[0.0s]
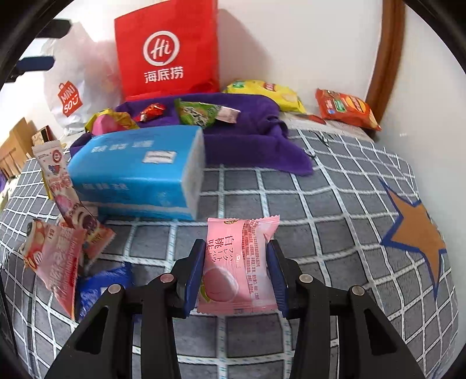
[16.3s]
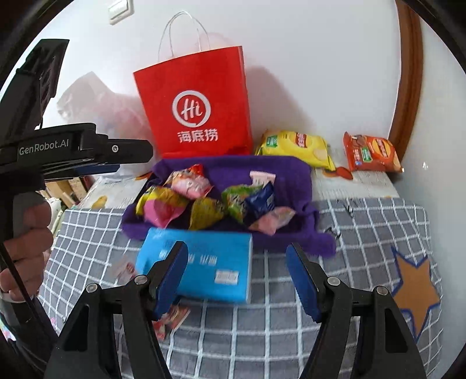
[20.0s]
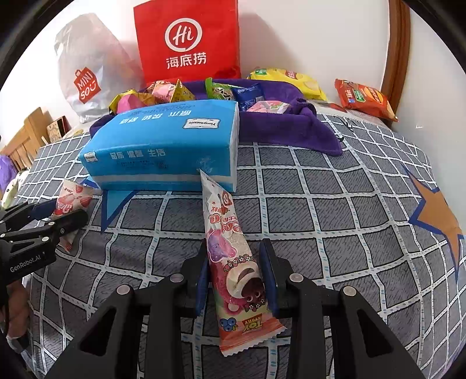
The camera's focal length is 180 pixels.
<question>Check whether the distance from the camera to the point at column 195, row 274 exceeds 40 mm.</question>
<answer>yes</answer>
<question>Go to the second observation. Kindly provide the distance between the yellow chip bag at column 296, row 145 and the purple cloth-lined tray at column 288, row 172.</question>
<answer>about 81 mm</answer>
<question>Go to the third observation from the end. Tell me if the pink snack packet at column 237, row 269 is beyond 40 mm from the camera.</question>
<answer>yes</answer>
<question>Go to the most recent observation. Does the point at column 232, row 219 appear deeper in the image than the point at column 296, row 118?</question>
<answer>no</answer>
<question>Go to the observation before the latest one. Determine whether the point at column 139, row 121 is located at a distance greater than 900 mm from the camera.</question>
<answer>no</answer>
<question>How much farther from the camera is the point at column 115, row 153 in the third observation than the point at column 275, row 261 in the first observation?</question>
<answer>34 mm</answer>
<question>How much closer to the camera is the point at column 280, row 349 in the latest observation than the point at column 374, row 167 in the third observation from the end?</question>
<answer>162 mm</answer>
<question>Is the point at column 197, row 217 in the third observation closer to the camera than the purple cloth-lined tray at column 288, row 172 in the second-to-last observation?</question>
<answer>yes</answer>
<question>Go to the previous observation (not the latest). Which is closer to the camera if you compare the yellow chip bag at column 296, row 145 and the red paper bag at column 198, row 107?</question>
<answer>the red paper bag</answer>
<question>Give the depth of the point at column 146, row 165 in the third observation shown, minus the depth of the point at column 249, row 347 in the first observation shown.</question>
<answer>45 mm</answer>
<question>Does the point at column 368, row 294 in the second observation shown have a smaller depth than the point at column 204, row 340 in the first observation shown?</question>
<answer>yes</answer>
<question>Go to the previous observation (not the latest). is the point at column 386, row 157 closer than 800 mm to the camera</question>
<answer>yes</answer>
